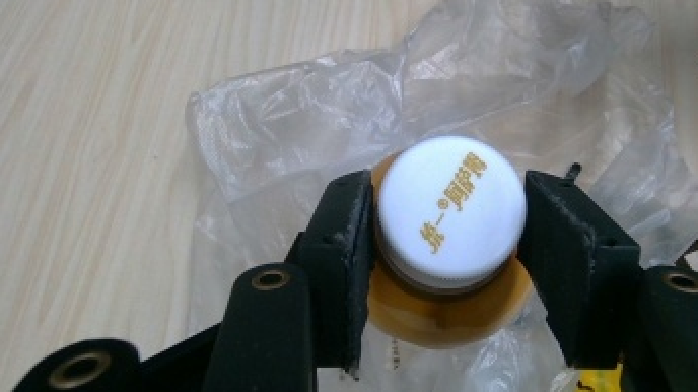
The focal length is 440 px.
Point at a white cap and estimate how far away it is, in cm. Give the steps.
Location: (453, 200)
Endpoints: (380, 214), (524, 214)
Apparent size = 524 - 380 = 144 px
Actual size: about 2.4 cm
Distance from the camera = focal length * actual size / apparent size = 440 * 2.4 / 144 = 7.3 cm
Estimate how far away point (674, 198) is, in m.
0.22
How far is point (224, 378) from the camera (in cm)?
5.0
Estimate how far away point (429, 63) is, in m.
0.28
